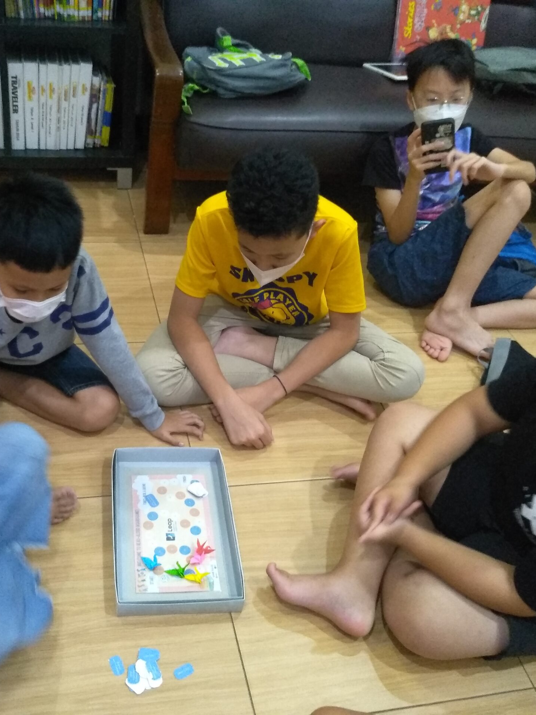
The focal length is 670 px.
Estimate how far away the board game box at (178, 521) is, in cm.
120.5
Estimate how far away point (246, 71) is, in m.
1.847
